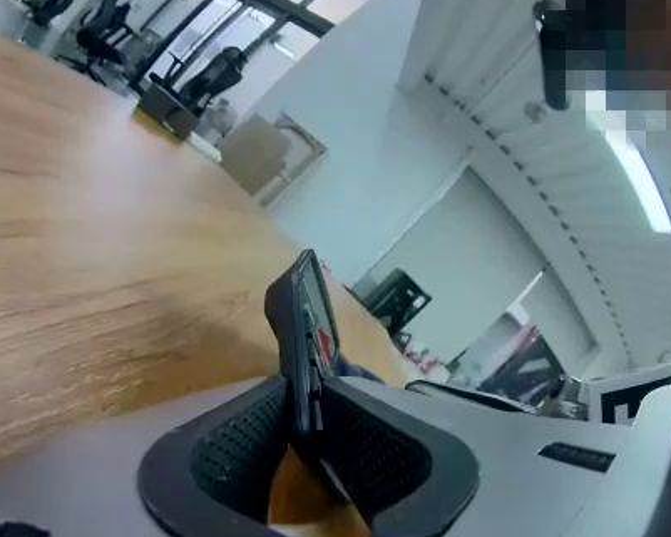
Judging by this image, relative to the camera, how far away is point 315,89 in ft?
8.192

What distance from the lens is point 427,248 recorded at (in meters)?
2.872

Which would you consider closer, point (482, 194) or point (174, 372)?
point (174, 372)

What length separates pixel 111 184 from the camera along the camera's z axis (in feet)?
0.611

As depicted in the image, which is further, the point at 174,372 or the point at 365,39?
the point at 365,39

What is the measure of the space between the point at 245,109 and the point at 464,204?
2914 mm

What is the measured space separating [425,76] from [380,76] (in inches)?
20.15

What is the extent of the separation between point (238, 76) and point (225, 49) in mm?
303

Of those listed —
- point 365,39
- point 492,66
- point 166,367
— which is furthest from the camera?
point 365,39

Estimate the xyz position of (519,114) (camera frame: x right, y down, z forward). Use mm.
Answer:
(1755, -1376, 1899)

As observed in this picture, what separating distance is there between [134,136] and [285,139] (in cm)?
247.5

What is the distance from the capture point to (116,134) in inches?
10.56

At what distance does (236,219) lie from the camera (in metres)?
0.462

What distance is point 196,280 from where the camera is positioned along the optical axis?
20.6 cm

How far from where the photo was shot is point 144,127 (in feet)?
1.317

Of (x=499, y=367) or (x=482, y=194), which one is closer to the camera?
(x=482, y=194)

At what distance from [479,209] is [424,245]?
803 millimetres

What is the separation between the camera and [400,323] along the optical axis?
7.690 feet

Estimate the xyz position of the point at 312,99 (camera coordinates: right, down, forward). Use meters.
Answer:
(-0.219, -1.907, 2.514)

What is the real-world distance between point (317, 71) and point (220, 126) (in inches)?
51.34

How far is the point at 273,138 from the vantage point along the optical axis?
247.1 centimetres

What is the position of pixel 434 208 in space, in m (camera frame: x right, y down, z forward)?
(1.129, -0.670, 2.795)

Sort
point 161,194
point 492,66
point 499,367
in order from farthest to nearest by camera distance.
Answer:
point 499,367 → point 492,66 → point 161,194
